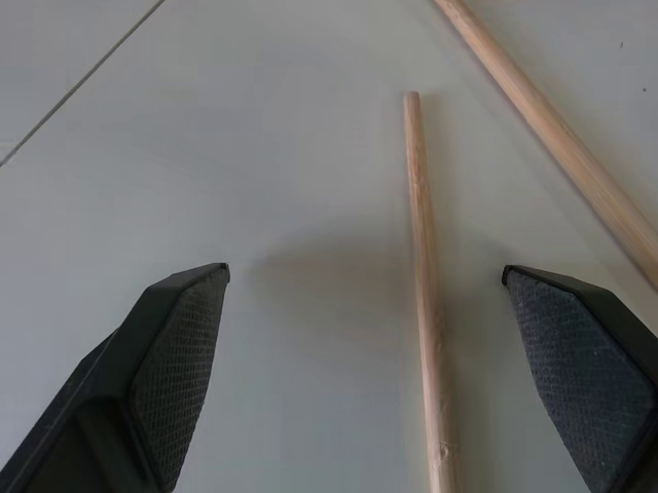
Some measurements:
If I'm looking through this camera, how far away is the spot at (x=507, y=117), in millimeters? Answer: 114 mm
From the camera's point of view, is the spot at (x=468, y=313) more than 200 mm away? Answer: no
the spot at (x=465, y=37) or the spot at (x=404, y=400) nearer to camera Answer: the spot at (x=404, y=400)
Tell me how far into the scene the spot at (x=371, y=222) sits, measured from the camera. I need it in millimeters. Answer: 109 mm
Give the depth of the spot at (x=474, y=122) relative to the camera. I need it in millimeters. Answer: 115 mm
is the spot at (x=402, y=19) closer than 170 mm to the camera Answer: yes
Estimate the real-world distance between the spot at (x=468, y=313) and the spot at (x=474, y=122). I need it in millimeters. Answer: 54 mm
